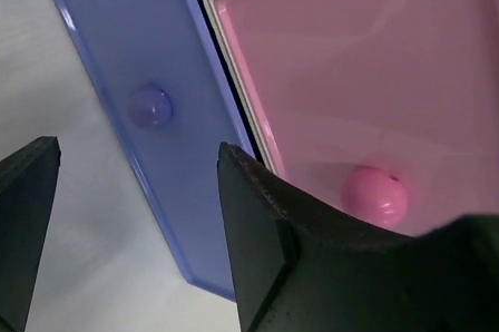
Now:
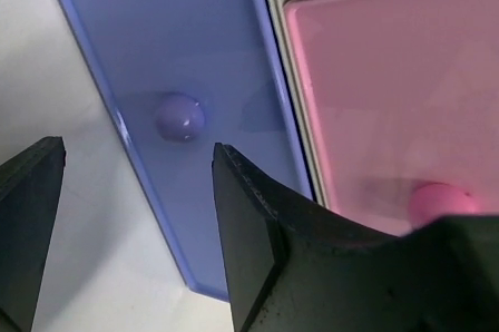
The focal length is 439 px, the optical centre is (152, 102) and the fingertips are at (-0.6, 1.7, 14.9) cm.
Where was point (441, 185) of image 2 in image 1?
[372, 169]
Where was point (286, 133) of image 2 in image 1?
[229, 116]
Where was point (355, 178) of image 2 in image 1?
[301, 163]
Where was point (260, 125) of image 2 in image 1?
[211, 110]
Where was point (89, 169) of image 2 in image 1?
[86, 163]
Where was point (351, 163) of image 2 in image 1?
[296, 148]
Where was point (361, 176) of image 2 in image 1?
[305, 161]
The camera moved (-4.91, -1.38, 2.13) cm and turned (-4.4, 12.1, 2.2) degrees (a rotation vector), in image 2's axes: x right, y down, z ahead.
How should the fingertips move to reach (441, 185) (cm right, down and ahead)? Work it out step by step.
Same point in image 1: (372, 169)
Lens distortion: small
Without the rotation = (372, 169) rotated by (4.4, -12.1, -2.2) degrees = (266, 125)
Parallax in x = 266 - 441 = -175 px
Pixels from centre = 266 - 152 = 114 px
Depth = (focal length * move right - pixels from centre * move ahead) / parallax = (439 * (-4.91) - 114 * 2.13) / (-175) = (-2155.49 - 242.82) / (-175) = -2398.31 / (-175) = 13.7 cm
Right of the camera = (x - centre x) * depth / focal length = (441 - 152) * 13.7 / 439 = 9.0 cm
Down from the camera = (y - centre y) * depth / focal length = (185 - 102) * 13.7 / 439 = 2.6 cm
Offset = (right, down, depth) - fingertips = (9.0, 2.6, 13.7) - (-0.6, 1.7, 14.9) = (9.6, 0.9, -1.2) cm
Would closing now pinch that exact spot? no
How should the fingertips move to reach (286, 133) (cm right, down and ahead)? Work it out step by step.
Same point in image 1: (229, 116)
Lens distortion: small
Without the rotation = (229, 116) rotated by (4.4, -12.1, -2.2) degrees = (135, 81)
Parallax in x = 135 - 286 = -151 px
Pixels from centre = 135 - 152 = -17 px
Depth = (focal length * move right - pixels from centre * move ahead) / parallax = (439 * (-4.91) - (-17) * 2.13) / (-151) = (-2155.49 - (-36.21)) / (-151) = -2119.28 / (-151) = 14.0 cm
Right of the camera = (x - centre x) * depth / focal length = (286 - 152) * 14.0 / 439 = 4.3 cm
Down from the camera = (y - centre y) * depth / focal length = (133 - 102) * 14.0 / 439 = 1.0 cm
Offset = (right, down, depth) - fingertips = (4.3, 1.0, 14.0) - (-0.6, 1.7, 14.9) = (4.9, -0.7, -0.9) cm
Would closing now pinch that exact spot? maybe
